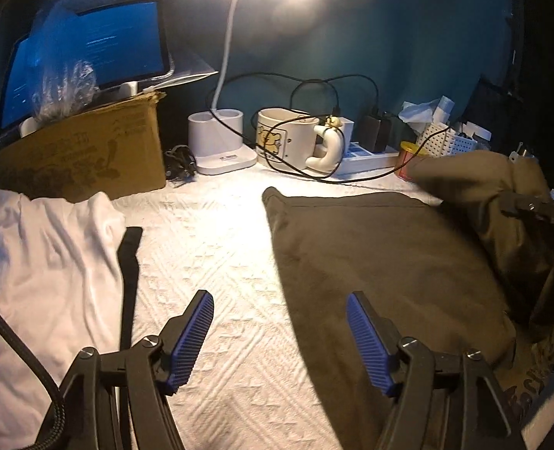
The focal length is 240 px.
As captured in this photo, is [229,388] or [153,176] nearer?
[229,388]

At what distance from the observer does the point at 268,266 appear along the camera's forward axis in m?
0.210

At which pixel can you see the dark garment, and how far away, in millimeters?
[379,257], 215 millimeters

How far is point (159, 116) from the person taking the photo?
0.308 meters

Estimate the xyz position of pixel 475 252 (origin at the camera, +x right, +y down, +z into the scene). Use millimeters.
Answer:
(260, 33, 228)

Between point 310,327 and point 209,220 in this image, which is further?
point 209,220

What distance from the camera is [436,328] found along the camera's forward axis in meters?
0.146

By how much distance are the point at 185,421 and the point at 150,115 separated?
28.6cm

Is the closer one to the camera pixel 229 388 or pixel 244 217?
pixel 229 388

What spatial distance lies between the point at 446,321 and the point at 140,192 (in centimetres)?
36.7

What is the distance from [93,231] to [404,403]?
0.794 feet

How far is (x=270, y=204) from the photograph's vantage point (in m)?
0.264

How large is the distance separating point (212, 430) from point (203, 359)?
2.04 inches

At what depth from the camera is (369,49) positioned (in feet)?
0.942

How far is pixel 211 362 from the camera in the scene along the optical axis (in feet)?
0.454

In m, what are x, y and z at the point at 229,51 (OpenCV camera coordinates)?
(-0.075, -0.268, 0.289)

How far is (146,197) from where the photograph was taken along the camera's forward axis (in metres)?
0.259

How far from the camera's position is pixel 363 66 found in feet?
1.023
